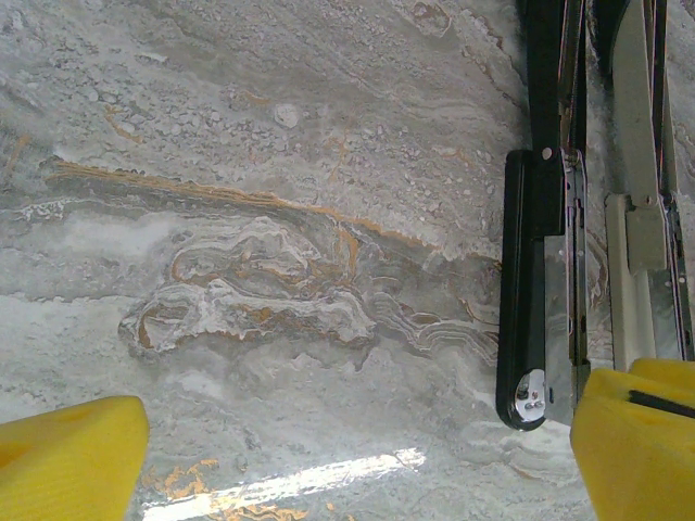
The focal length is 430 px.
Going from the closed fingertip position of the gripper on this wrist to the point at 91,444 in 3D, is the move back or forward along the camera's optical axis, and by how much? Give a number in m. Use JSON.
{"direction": "back", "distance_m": 0.017}

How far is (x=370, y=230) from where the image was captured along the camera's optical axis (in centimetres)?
19.8

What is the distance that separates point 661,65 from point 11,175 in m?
0.324

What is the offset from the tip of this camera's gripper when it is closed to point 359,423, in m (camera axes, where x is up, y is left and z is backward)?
(-0.040, -0.002, -0.104)

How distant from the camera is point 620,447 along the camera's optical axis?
0.077m

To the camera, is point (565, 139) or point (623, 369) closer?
point (565, 139)

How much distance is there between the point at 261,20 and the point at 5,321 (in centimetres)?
14.7

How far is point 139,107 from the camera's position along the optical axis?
0.157 metres

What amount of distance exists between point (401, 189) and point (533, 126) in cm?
8.1

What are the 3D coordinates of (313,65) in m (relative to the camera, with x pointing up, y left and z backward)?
(0.085, 0.017, -0.185)

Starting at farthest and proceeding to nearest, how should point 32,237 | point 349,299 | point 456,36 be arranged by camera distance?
1. point 456,36
2. point 349,299
3. point 32,237

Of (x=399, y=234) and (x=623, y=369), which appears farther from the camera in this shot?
(x=623, y=369)

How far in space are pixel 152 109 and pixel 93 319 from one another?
0.080 meters

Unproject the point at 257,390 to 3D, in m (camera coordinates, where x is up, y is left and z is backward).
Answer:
(-0.054, 0.040, -0.177)

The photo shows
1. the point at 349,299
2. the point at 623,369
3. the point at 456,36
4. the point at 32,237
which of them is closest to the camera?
the point at 32,237

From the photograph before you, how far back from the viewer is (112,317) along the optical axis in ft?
0.506

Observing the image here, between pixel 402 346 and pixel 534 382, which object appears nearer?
pixel 402 346

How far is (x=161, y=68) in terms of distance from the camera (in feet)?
0.524

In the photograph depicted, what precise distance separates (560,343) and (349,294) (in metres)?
0.108

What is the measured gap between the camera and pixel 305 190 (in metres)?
0.185

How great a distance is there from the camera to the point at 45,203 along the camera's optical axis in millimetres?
145

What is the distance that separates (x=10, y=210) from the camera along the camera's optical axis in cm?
14.1

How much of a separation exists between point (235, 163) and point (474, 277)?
132 millimetres

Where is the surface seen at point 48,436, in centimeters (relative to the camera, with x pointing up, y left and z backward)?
(-3.0, 5.1, -7.1)

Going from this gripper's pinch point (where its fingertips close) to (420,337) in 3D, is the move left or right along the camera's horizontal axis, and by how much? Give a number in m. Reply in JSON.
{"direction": "right", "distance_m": 0.032}

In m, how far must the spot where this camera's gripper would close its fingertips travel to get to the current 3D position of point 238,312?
0.095

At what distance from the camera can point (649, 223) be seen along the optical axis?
0.817 ft
